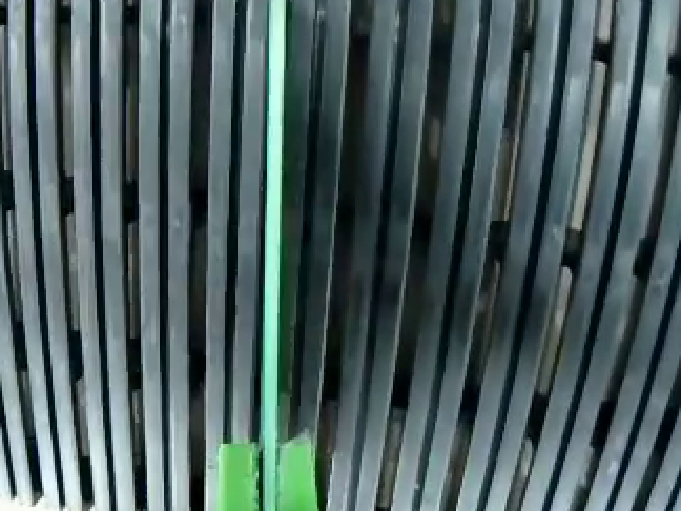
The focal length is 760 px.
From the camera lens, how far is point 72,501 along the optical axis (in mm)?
195

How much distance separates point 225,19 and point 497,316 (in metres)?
0.09

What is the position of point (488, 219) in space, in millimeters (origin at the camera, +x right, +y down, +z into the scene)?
(31, -7, 156)

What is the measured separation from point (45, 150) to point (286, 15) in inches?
2.47

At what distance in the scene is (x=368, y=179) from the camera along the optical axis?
0.16 metres

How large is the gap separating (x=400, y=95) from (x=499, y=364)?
63 millimetres

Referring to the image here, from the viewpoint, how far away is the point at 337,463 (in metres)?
0.18

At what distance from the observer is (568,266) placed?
6.38 inches

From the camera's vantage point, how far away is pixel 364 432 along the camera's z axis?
177 mm

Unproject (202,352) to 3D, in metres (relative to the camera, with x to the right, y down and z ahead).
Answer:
(-0.033, 0.023, 0.179)

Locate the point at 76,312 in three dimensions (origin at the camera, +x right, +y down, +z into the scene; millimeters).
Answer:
(-64, 14, 178)

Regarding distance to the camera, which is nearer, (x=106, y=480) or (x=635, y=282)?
(x=635, y=282)

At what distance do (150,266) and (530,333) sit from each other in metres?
0.09

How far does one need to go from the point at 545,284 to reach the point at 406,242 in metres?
0.03

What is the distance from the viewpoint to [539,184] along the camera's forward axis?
152mm

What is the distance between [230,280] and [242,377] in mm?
23

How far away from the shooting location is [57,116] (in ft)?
0.53

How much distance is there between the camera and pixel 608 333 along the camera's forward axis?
0.16m

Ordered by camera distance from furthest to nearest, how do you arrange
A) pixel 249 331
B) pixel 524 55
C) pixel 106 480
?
pixel 106 480 > pixel 249 331 > pixel 524 55

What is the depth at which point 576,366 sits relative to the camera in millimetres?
164

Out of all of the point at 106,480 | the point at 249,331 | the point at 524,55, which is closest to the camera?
the point at 524,55
